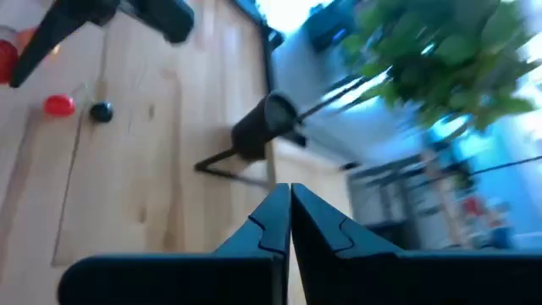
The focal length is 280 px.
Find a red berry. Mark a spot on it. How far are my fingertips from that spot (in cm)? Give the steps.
Where the fingertips would meet: pixel (296, 197), depth ~ 10.9 cm
Red berry: pixel (59, 105), depth ~ 28.2 cm
Ahead = object depth - fingertip depth = 28.2 - 10.9 = 17.3 cm
Right of the fingertips ~ -22.6 cm
Down from the fingertips ~ -6.5 cm
Straight-line distance = sqrt(ahead**2 + right**2 + down**2) = sqrt(17.3**2 + (-22.6)**2 + (-6.5)**2) = 29.2 cm
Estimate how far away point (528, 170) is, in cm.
303.9
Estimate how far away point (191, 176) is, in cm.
40.6
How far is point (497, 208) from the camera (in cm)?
311.2
